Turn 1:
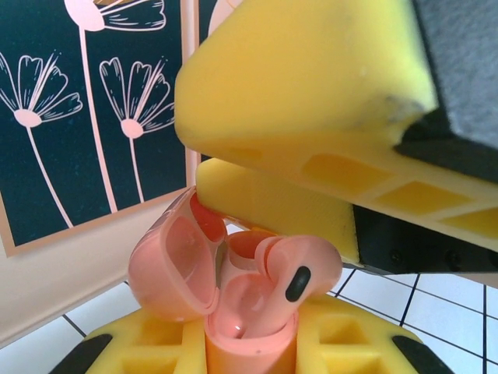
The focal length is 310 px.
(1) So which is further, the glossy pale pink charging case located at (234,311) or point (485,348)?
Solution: Point (485,348) is deeper.
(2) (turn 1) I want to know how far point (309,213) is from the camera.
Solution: Its depth is about 0.110 metres.
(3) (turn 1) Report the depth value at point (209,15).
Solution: About 0.580 metres.
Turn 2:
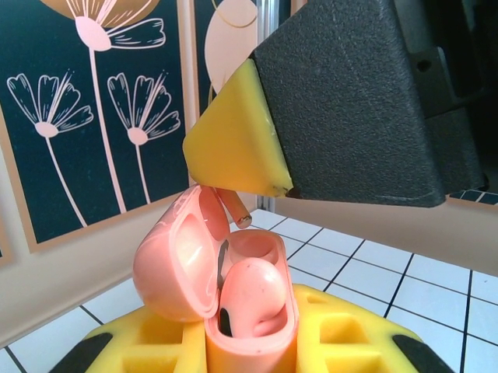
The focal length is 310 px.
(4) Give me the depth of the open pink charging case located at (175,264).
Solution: Roughly 0.058 metres from the viewpoint.
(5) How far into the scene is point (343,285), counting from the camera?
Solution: It's 0.537 metres away.
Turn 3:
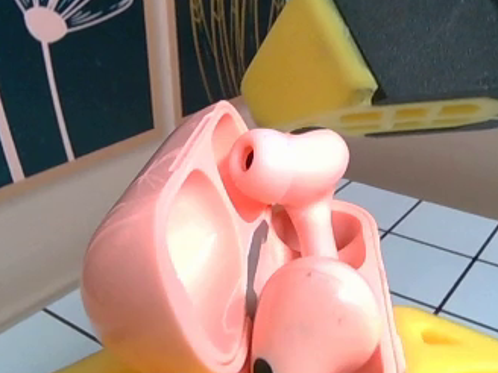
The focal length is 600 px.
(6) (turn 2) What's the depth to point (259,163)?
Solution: I'd say 0.076 metres.
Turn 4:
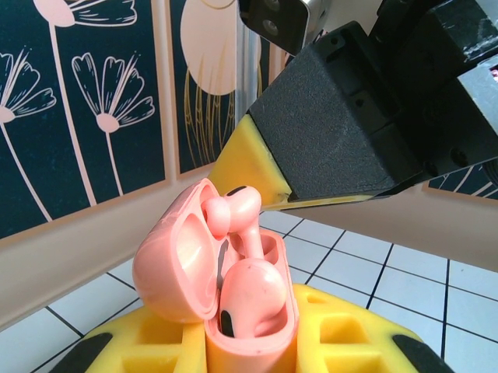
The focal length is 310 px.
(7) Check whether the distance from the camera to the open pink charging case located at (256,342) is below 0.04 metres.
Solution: no
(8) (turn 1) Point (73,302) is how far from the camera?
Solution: About 0.481 metres from the camera.
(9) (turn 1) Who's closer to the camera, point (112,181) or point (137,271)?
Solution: Point (137,271), it seems.
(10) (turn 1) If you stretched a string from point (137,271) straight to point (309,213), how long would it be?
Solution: Approximately 0.066 metres.
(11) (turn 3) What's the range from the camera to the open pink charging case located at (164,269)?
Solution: Roughly 0.069 metres from the viewpoint.
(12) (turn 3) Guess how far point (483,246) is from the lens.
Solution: About 0.636 metres.
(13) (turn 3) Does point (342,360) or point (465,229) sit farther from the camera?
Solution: Point (465,229) is farther.
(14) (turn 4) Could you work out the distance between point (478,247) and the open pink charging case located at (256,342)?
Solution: Roughly 0.726 metres in a straight line.
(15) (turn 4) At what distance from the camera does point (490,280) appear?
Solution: Close to 0.528 metres.
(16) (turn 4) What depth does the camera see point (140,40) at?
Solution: Point (140,40) sits about 0.532 metres away.
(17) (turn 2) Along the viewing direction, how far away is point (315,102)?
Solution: Around 0.070 metres.
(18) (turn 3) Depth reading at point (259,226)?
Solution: Looks like 0.092 metres.
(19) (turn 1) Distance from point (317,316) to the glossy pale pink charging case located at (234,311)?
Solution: My estimate is 0.019 metres.
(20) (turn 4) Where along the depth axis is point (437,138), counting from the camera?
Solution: I'd say 0.100 metres.
